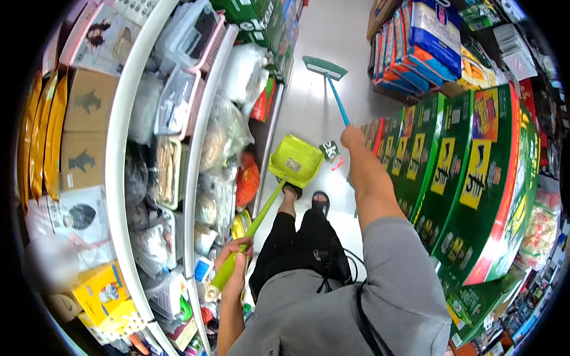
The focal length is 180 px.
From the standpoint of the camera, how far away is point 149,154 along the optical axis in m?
0.35

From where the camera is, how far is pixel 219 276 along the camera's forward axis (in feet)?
0.93

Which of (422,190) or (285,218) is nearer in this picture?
(422,190)

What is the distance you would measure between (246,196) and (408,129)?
870 millimetres

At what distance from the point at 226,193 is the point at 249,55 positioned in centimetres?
56.1

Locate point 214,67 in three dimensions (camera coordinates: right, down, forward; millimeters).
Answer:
(-223, -310, 416)

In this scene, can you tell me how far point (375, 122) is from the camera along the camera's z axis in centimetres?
90.2

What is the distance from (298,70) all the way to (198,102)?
99.6 centimetres

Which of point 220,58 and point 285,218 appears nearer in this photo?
point 220,58

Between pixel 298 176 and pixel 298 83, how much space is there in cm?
66.2

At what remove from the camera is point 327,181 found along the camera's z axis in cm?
127.5

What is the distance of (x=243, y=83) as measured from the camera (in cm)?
56.5

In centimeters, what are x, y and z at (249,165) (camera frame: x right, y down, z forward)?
(-23.1, -6.4, 93.8)

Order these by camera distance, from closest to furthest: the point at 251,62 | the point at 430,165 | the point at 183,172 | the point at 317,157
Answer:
the point at 430,165 < the point at 183,172 < the point at 251,62 < the point at 317,157

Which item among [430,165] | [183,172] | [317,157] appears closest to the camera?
[430,165]

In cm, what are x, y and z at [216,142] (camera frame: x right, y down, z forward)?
(-26.2, -11.8, 57.9)

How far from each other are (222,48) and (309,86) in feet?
2.85

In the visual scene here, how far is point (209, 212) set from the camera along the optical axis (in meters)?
0.67

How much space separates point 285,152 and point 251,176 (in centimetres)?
26.8

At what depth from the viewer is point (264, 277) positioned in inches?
20.58

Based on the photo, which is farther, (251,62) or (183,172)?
(251,62)

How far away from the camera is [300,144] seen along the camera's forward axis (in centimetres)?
109.2

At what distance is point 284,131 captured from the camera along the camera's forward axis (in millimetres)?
1227
